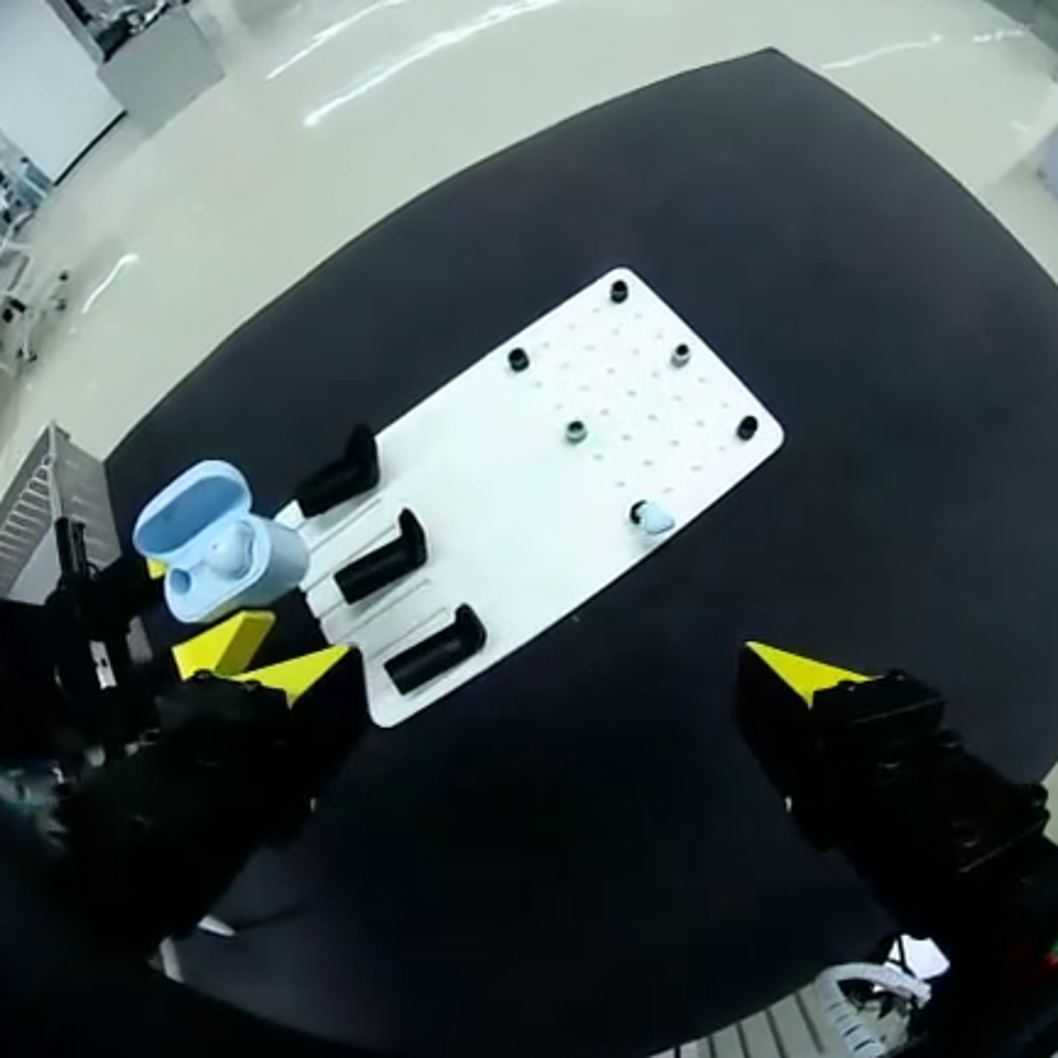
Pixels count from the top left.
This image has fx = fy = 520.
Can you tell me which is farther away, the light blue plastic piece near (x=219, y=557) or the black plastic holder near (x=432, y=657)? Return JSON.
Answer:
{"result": "black plastic holder"}
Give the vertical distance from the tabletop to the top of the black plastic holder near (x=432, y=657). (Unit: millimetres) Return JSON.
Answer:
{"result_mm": 29}
